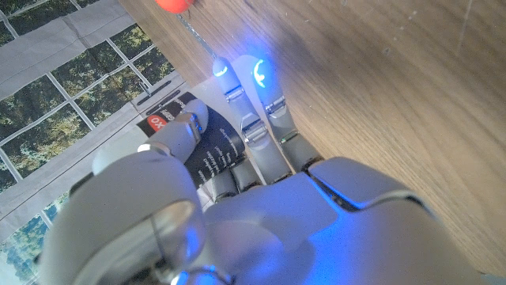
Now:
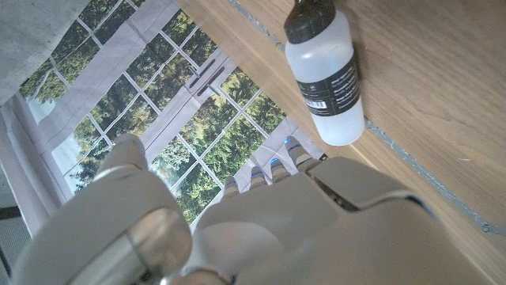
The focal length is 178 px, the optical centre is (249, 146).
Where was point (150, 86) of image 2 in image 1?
[85, 96]
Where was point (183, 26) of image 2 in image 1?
[138, 41]
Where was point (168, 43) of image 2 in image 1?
[116, 53]
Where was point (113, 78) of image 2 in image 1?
[29, 78]
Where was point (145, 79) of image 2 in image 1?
[78, 87]
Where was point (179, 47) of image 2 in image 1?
[130, 60]
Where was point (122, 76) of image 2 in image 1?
[44, 77]
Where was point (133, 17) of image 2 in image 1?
[72, 16]
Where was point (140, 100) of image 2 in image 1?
[67, 109]
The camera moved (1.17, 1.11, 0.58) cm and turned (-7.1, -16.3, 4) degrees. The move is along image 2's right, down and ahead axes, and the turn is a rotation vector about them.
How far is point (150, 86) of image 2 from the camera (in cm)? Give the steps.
Same point in image 1: (85, 96)
Lens distortion: small
With the camera's turn undone = (85, 96) rotated by (7.1, 16.3, -4) degrees = (154, 91)
Disparity in y = 91 - 86 = 5 px, too small to triangulate
Estimated depth ≈ 63.6 cm
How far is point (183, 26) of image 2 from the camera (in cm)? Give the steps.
Same point in image 1: (138, 41)
Lens distortion: small, but non-square pixels can throw off triangulation
Estimated depth ≈ 65.3 cm
